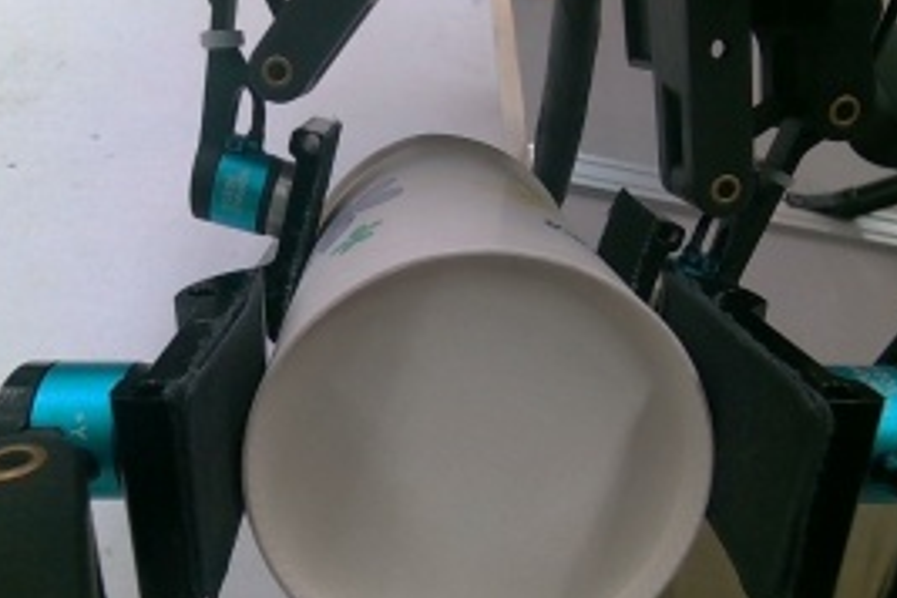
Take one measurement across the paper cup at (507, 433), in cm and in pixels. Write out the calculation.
Actual span: about 5.2 cm
Edges: (280, 344), (702, 509)
Span in the image = sqrt((702 - 280)^2 + (509 - 344)^2) = 453 px
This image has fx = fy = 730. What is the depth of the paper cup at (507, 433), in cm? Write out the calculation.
Depth = focal length * actual span / span in the image = 730 * 5.2 / 453 = 8.4 cm
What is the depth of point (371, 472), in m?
0.084
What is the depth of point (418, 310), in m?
0.079
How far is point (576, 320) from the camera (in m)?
0.079
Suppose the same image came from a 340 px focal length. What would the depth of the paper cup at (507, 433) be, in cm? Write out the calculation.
Depth = focal length * actual span / span in the image = 340 * 5.2 / 453 = 3.9 cm
